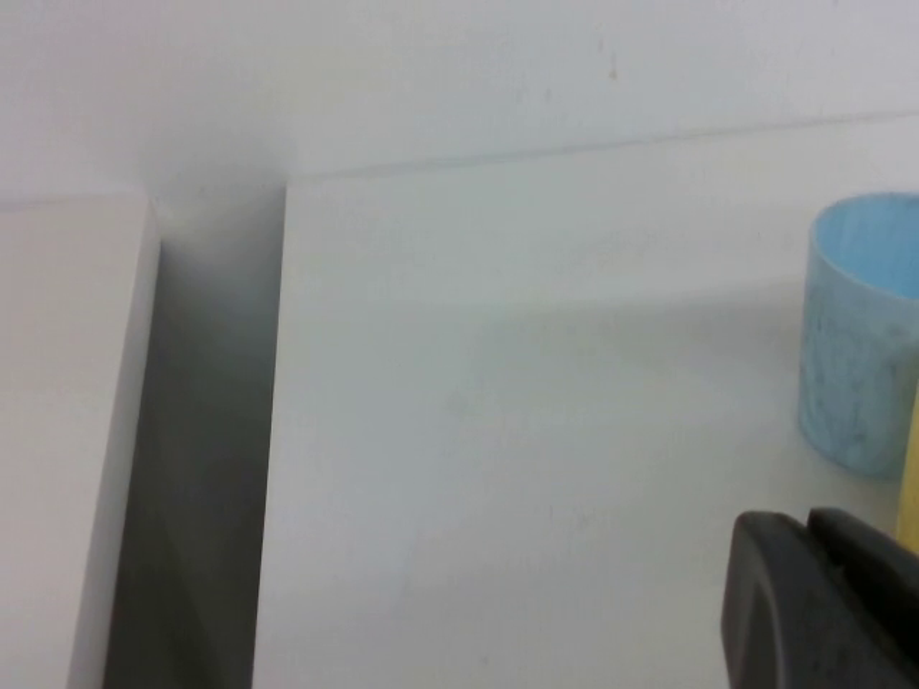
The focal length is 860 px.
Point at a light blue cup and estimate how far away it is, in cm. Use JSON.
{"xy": [869, 332], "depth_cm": 30.0}
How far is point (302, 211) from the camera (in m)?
0.546
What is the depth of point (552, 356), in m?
0.417
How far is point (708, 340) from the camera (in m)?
0.420
